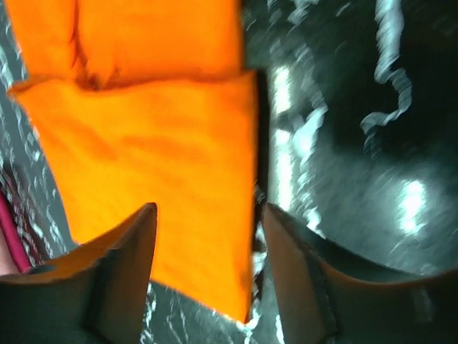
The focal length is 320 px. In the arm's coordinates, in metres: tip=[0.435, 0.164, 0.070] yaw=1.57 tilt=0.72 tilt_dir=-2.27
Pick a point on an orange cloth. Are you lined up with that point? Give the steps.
Orange cloth: at (154, 25)
Spot straight below the gripper: (260, 169)
Offset right in the picture ≈ -0.074 m
Offset up in the picture ≈ 0.080 m
Picture right, in the arm's axes = (cos(yaw), sin(yaw)) = (cos(1.57), sin(1.57)) = (0.001, 1.000)
Picture up, in the arm's axes = (-sin(yaw), cos(yaw)) = (-1.000, 0.001)
Move = offset right × picture right + offset up × picture up = -0.074 × (0.001, 1.000) + 0.080 × (-1.000, 0.001) = (-0.080, -0.074) m
Target = tip + move = (0.435, 0.164) + (-0.080, -0.074) = (0.355, 0.090) m
Distance to move = √((-0.080)² + (-0.074)²) = 0.109 m
Lined up (within 0.02 m)? 0.109 ≥ 0.02, so no
